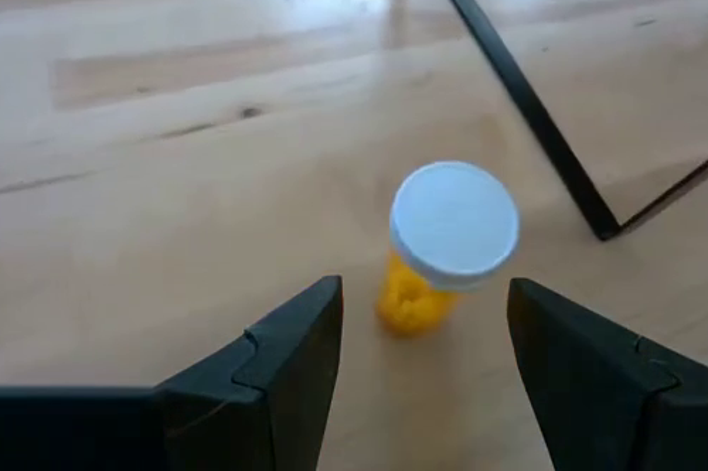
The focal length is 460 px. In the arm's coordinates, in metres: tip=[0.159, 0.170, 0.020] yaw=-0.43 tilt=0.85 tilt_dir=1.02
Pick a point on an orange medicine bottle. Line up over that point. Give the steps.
Orange medicine bottle: at (452, 238)
Spot straight below the gripper: (434, 299)
Gap right in the picture ≈ -0.002 m
Gap up in the picture ≈ 0.004 m
Picture right, in the arm's axes = (cos(yaw), sin(yaw)) = (cos(-0.43), sin(-0.43)) = (0.909, -0.417)
Picture up, in the arm's axes = (-sin(yaw), cos(yaw)) = (0.417, 0.909)
Move = gap right × picture right + gap up × picture up = -0.002 × (0.909, -0.417) + 0.004 × (0.417, 0.909) = (0.000, 0.004) m
Goal = tip + move = (0.159, 0.170) + (0.000, 0.004) = (0.159, 0.174) m
Distance to move = √(0.000² + 0.004²) = 0.004 m
Lined up before moving (within 0.02 m)? 0.004 < 0.02, so yes
